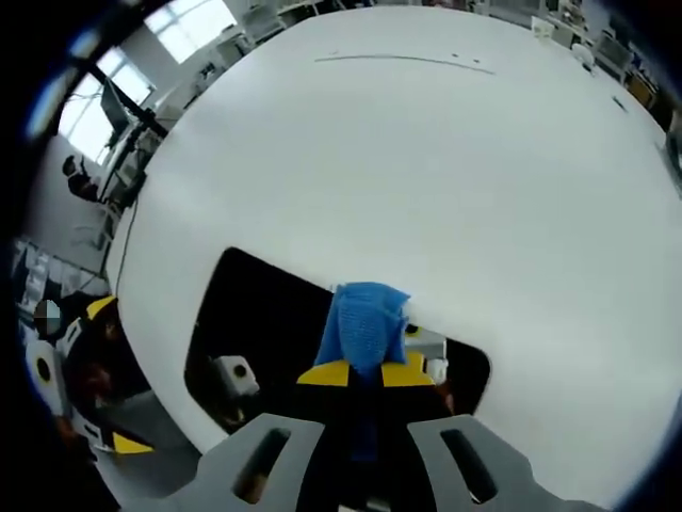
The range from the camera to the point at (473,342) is 12.0 centimeters.
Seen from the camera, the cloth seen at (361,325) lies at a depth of 10.3 centimeters.
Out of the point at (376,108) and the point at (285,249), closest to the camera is the point at (285,249).
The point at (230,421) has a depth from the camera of 13.4 centimeters.
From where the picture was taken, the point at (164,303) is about 19.6 centimeters away.
